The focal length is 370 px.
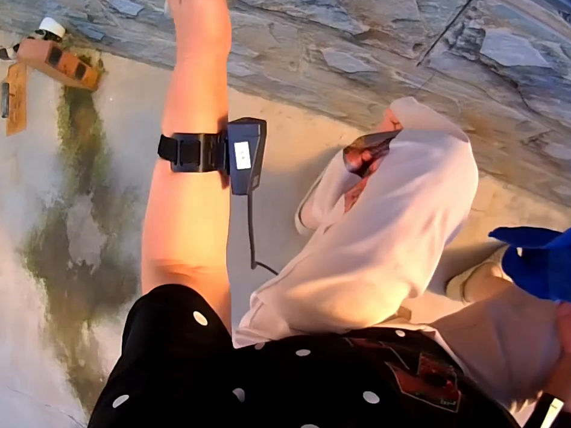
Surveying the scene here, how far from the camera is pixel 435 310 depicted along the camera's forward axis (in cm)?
82.9

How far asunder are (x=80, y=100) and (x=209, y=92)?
2.535 feet

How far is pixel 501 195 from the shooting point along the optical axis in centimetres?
82.8

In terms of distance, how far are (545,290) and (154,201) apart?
1.496 feet

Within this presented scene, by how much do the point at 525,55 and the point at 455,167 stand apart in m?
0.15

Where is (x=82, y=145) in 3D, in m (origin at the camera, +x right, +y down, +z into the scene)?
(-0.552, -0.171, 0.880)

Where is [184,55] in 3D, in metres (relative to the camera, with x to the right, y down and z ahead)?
(-0.094, -0.140, 0.304)

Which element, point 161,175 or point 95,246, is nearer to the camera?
point 161,175

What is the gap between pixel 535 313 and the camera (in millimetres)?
466

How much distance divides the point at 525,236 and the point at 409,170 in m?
0.19

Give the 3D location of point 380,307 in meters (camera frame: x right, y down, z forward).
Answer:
(0.112, 0.114, 0.428)

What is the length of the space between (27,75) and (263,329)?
1036mm

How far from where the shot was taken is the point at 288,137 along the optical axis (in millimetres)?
856

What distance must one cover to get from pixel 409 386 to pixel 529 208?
79.1 cm

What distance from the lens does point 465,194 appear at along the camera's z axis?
40.8cm

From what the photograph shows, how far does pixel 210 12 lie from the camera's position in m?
0.28

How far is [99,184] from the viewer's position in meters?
0.89

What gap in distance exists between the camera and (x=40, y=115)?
34.51 inches

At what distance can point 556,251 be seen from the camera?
360 mm
